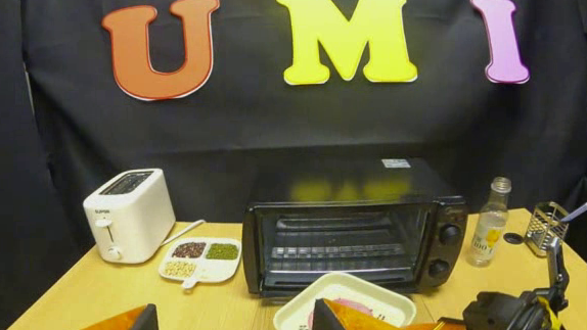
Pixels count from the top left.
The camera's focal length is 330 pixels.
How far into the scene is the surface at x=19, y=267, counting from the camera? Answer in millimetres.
567 millimetres.
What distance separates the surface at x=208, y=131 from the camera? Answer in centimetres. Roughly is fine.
76 centimetres.
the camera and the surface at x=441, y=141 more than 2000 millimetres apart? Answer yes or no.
No.
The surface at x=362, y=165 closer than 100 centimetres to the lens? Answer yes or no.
Yes.
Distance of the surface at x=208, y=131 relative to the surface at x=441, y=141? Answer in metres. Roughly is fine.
0.59 metres.
